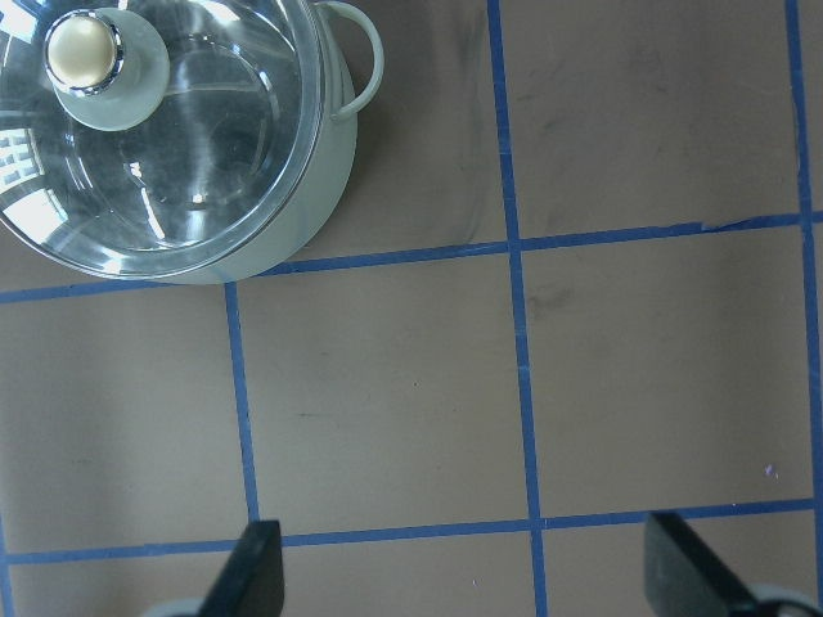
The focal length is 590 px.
**Question:** Estimate the sideways and vertical offset of the lid from the gripper's line of sight. In centimeters, please.
**Answer:** left: 21.2 centimetres, up: 13.8 centimetres

**Question:** What's the along-axis gap between the gripper tips and the lid? In centimeters, please.
**Answer:** approximately 30.0 centimetres

